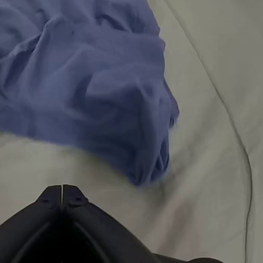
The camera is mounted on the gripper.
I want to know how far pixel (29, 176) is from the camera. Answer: 16.7 centimetres
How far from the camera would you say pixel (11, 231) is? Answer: 6.3 centimetres
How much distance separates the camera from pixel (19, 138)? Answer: 18.4 centimetres
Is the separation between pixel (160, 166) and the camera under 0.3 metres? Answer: Yes
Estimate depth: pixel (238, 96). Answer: 23.5 centimetres
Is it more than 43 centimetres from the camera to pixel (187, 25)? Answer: No
